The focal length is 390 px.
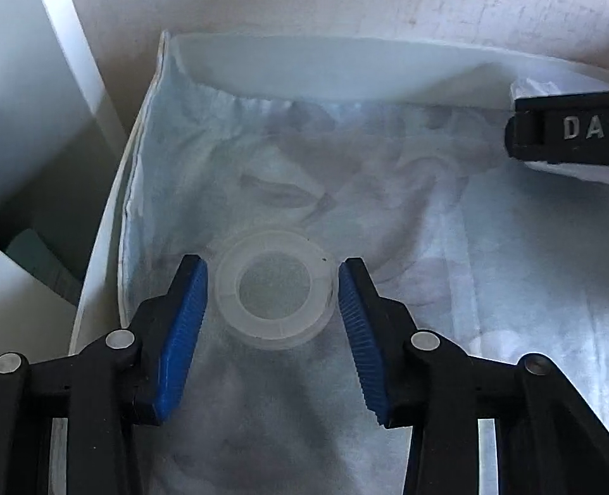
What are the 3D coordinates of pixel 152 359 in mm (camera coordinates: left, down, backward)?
(33, 26, -81)

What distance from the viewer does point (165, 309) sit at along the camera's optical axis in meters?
0.097

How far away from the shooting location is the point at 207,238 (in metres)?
0.169

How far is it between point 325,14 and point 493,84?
110mm

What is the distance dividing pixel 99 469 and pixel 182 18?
24.7 cm

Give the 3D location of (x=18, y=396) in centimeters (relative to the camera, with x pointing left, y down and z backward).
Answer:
(5.9, 3.5, -6.3)

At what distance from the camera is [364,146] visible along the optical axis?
7.95 inches

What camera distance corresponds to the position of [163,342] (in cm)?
8.6

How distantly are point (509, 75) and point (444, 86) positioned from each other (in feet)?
0.138

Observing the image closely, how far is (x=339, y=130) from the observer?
8.10 inches

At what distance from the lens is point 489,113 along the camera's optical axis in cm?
21.5

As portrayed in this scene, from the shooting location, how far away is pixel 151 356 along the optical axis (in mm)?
82

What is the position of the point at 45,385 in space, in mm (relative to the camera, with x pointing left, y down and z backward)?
(56, 34, -70)

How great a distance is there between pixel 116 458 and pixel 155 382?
0.077 ft

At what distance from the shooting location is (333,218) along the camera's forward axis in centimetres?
18.2

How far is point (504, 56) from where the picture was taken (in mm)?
181
